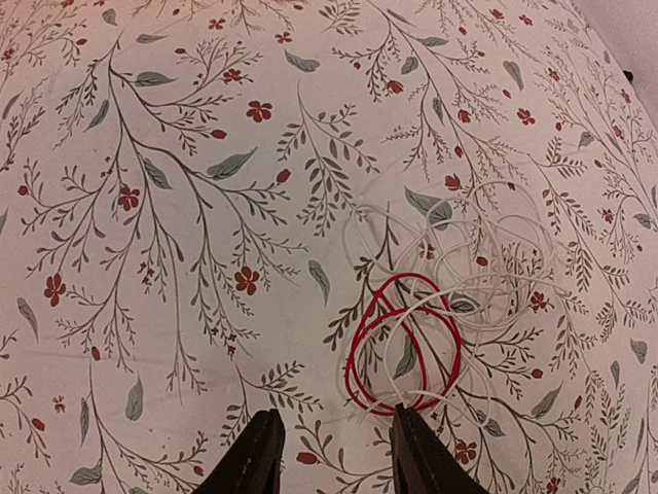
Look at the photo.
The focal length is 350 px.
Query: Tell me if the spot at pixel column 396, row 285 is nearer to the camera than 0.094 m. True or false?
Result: False.
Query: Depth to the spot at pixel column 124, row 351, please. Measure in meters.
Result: 0.164 m.
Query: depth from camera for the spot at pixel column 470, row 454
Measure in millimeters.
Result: 173 mm.
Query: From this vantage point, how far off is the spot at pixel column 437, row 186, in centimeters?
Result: 20.8 cm.
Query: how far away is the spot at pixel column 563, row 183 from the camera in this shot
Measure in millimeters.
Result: 224 mm.
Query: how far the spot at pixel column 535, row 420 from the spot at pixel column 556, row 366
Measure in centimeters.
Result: 3.9 cm.
